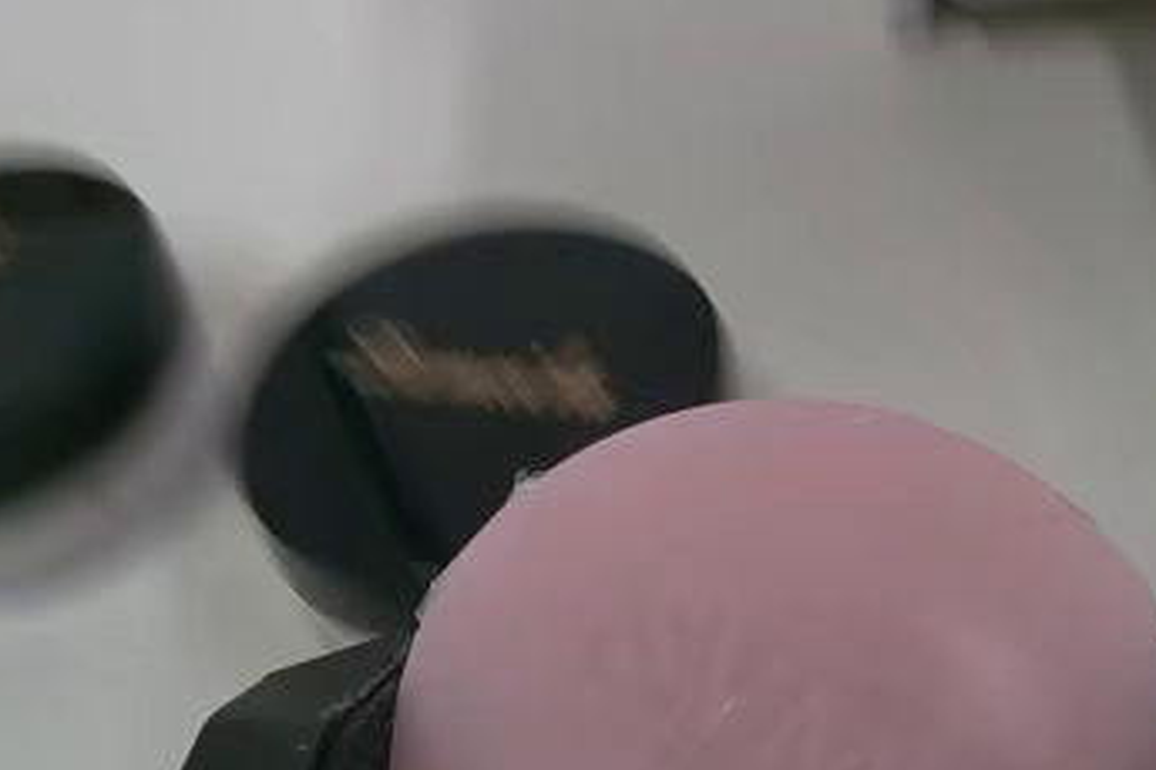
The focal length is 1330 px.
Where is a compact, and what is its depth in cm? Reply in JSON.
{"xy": [468, 358], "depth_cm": 14.5}
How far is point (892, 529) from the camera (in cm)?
9.0
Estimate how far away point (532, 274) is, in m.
0.151
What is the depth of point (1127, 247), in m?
0.185
